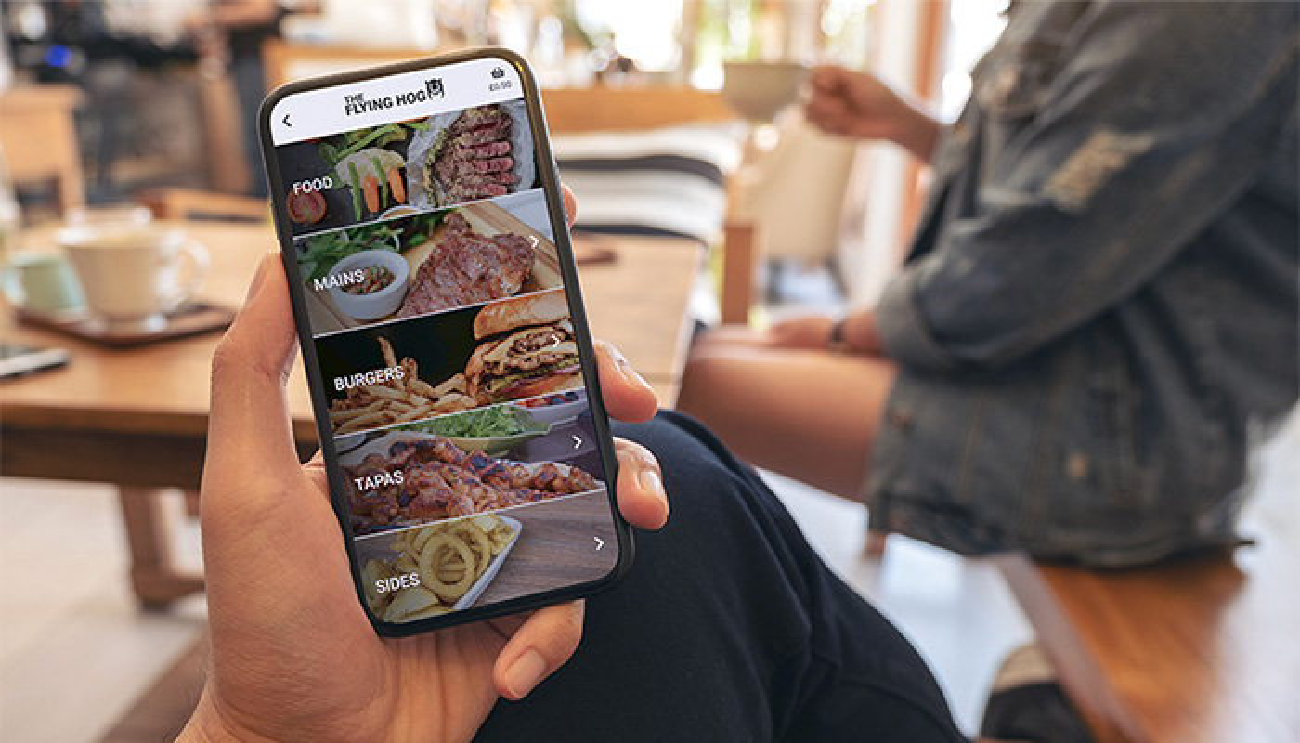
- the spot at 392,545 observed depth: 13 inches
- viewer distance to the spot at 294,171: 13 inches
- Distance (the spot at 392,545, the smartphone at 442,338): 2 inches
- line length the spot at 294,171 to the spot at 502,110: 2 inches
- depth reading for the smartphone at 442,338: 13 inches
